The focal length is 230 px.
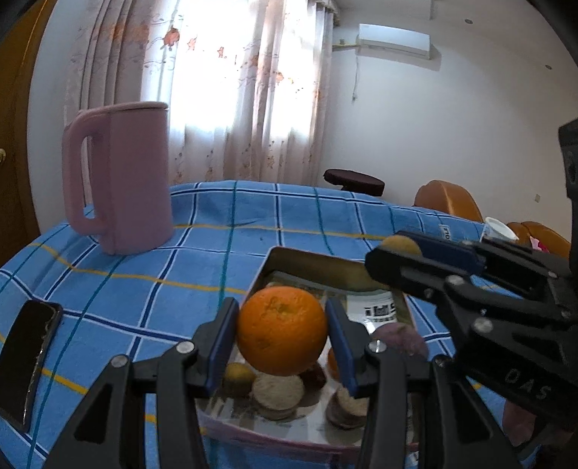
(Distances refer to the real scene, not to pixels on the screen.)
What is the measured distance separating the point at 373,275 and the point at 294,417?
11.7 cm

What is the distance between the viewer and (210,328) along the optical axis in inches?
3.43

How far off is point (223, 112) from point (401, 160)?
1.94m

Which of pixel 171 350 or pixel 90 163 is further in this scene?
pixel 90 163

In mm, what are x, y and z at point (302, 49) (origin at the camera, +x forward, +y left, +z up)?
(1592, -143, 1688)

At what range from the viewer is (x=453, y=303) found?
0.215 feet

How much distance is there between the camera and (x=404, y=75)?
1.84 meters

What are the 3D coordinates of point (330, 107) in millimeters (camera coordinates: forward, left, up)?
(2341, -480, 1463)

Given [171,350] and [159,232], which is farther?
[159,232]

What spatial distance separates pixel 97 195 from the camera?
229mm

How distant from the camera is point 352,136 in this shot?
7.796 feet

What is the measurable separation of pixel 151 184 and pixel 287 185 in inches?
10.20

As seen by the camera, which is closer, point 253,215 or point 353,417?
point 353,417

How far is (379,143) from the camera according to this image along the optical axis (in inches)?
89.51

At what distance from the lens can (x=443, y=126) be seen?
1.88 meters

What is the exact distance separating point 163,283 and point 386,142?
2.58 metres

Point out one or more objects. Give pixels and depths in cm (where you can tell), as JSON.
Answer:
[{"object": "metal tin box", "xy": [307, 259], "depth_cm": 26.1}, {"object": "black phone", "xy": [24, 359]}, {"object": "pink jug", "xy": [118, 175], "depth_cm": 23.2}, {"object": "blue checked tablecloth", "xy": [212, 228], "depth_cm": 37.4}, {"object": "dark stool", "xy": [354, 177], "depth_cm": 212.6}, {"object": "white mug", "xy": [497, 228]}]

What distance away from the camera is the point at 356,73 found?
206.3 cm
